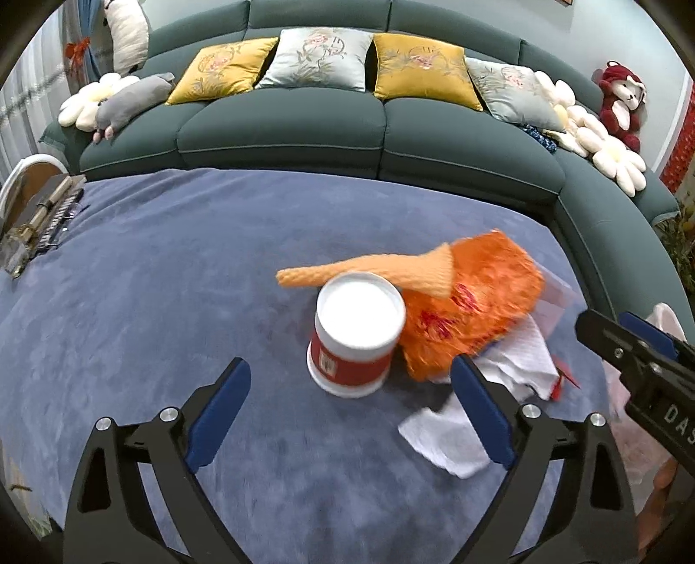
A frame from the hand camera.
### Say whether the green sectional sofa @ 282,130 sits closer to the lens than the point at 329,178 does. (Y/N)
N.

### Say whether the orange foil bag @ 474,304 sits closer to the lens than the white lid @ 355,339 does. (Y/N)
N.

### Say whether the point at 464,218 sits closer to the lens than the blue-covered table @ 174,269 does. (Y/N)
N.

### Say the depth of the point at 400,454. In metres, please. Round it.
Approximately 0.17 metres.

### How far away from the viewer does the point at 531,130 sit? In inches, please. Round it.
The depth is 31 inches.

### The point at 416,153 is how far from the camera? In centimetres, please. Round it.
It's roughly 72 centimetres from the lens.

